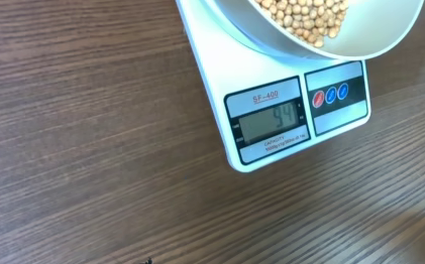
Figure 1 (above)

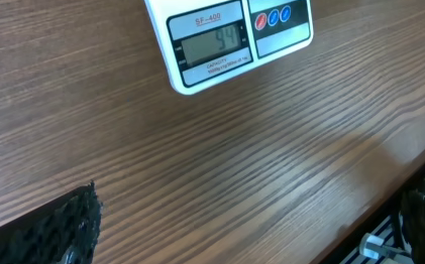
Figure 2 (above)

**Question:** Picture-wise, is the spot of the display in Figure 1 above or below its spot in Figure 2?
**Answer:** below

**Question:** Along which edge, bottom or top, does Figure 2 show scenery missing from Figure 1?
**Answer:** bottom

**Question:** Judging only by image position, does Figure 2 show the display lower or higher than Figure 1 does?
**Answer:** higher

